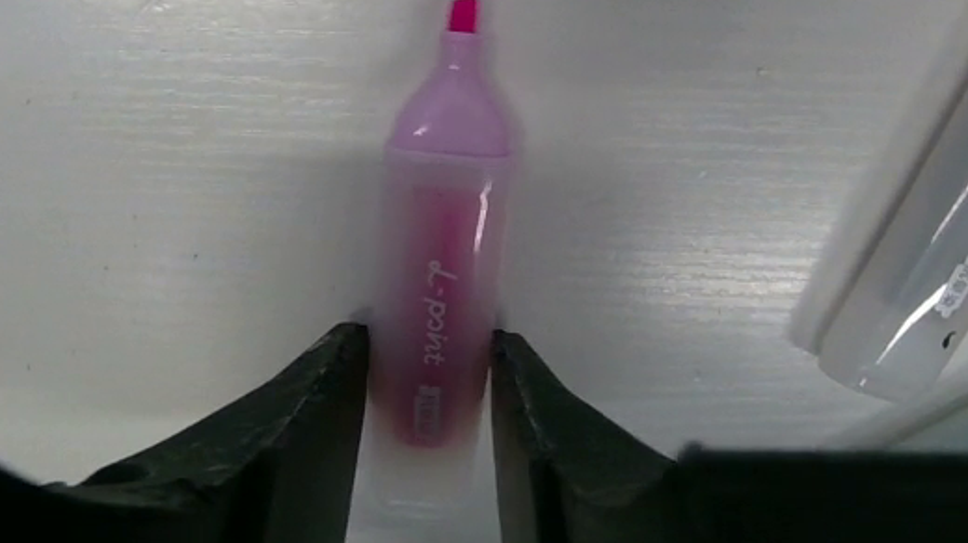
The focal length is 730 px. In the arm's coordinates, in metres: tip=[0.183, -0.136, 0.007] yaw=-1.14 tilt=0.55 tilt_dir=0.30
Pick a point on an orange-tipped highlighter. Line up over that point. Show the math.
Orange-tipped highlighter: pixel (948, 237)
Where the gripper would land: (424, 343)
Gap right in the image: about 0.097 m
Gap up in the image: about 0.025 m
Image right, in the arm's axes = (cos(yaw), sin(yaw)) = (cos(-1.14), sin(-1.14)) = (0.418, -0.909)
Image up, in the arm's axes = (-sin(yaw), cos(yaw)) = (0.909, 0.418)
Move = gap right * image right + gap up * image up = 0.097 * (0.418, -0.909) + 0.025 * (0.909, 0.418) = (0.063, -0.078) m
New position = tip + move = (0.183, -0.136) + (0.063, -0.078) = (0.246, -0.214) m
Length of the move = sqrt(0.063^2 + (-0.078)^2) = 0.100 m
Already lined up (within 0.02 m)? 0.100 >= 0.02, so no
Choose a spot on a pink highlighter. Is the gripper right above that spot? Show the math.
Pink highlighter: pixel (440, 257)
Where the gripper would land: (424, 343)
Gap right in the image: about 0.002 m
Gap up in the image: about 0.022 m
Image right, in the arm's axes = (cos(yaw), sin(yaw)) = (cos(-1.14), sin(-1.14)) = (0.418, -0.909)
Image up, in the arm's axes = (-sin(yaw), cos(yaw)) = (0.909, 0.418)
Move = gap right * image right + gap up * image up = 0.002 * (0.418, -0.909) + 0.022 * (0.909, 0.418) = (0.021, 0.007) m
New position = tip + move = (0.183, -0.136) + (0.021, 0.007) = (0.204, -0.129) m
Length of the move = sqrt(0.021^2 + 0.007^2) = 0.022 m
Lined up (within 0.02 m)? 0.022 >= 0.02, so no
